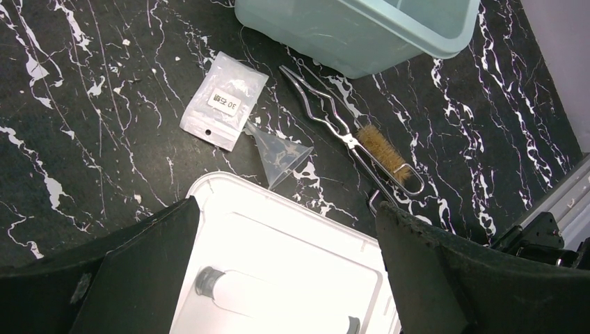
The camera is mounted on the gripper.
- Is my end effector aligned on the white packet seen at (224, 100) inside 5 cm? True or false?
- false
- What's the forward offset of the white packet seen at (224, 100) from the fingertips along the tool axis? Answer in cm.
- 17.1 cm forward.
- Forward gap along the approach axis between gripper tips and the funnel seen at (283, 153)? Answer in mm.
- Approximately 145 mm.
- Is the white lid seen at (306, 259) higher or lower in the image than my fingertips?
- The white lid seen at (306, 259) is lower in the image.
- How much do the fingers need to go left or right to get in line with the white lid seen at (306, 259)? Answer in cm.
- About 2.1 cm right, I think.
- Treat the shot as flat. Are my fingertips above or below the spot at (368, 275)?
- The fingertips appear above the spot at (368, 275) in the shot.
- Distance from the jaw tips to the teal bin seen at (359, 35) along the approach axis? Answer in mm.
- 189 mm in the pointing direction.
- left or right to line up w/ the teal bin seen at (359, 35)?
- I'm going with right.
